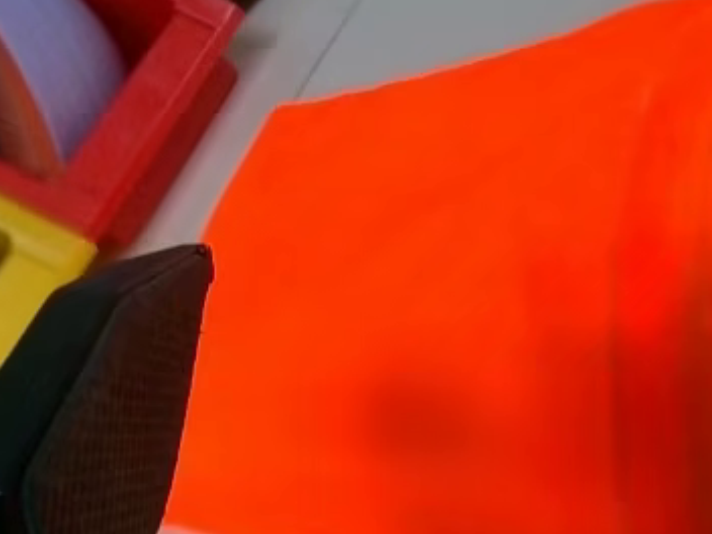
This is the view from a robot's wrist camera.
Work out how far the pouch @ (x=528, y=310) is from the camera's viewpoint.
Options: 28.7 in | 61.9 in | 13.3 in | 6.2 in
6.2 in
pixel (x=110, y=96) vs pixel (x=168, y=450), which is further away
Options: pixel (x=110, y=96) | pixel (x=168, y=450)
pixel (x=110, y=96)
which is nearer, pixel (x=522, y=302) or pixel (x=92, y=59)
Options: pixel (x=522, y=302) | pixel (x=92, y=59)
pixel (x=522, y=302)
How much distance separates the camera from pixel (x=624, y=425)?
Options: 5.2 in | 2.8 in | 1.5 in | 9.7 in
5.2 in
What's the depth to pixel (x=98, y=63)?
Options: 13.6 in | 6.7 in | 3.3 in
13.6 in
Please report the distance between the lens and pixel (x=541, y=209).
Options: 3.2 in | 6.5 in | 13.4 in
6.5 in
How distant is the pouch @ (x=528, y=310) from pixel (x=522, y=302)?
0.1 in.
